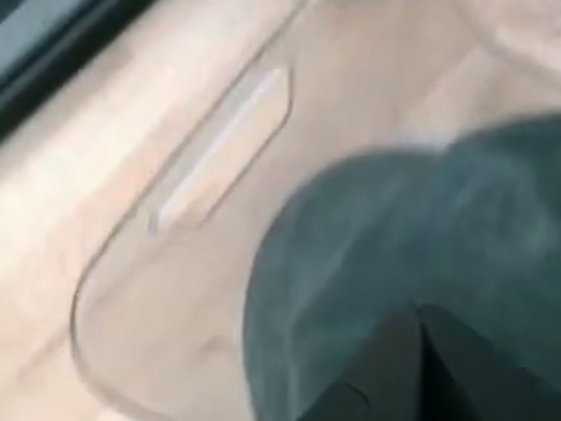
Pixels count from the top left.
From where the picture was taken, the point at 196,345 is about 293 mm away.
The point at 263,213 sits 304 mm from the camera.
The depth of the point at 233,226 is 306 mm.
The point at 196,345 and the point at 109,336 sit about 46 mm from each other.
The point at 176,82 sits 341 mm from the camera.
